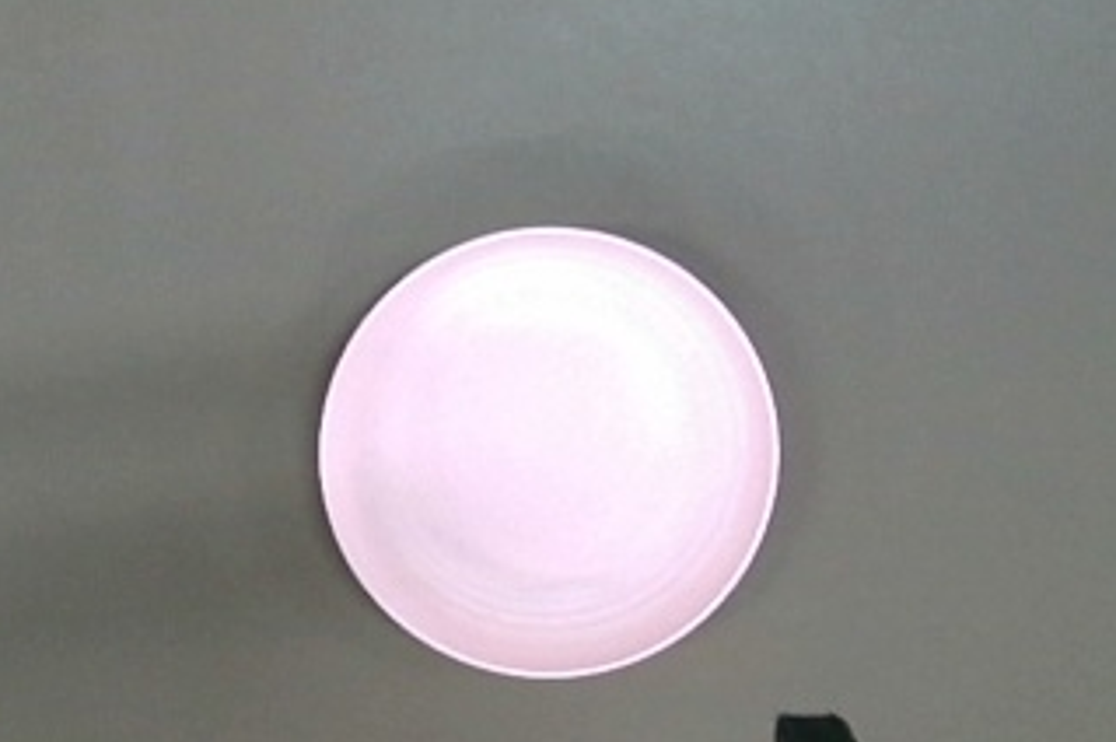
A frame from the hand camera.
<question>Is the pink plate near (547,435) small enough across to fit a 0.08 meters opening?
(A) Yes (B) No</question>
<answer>(B) No</answer>
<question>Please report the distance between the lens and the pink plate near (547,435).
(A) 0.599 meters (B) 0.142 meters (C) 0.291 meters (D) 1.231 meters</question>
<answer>(A) 0.599 meters</answer>
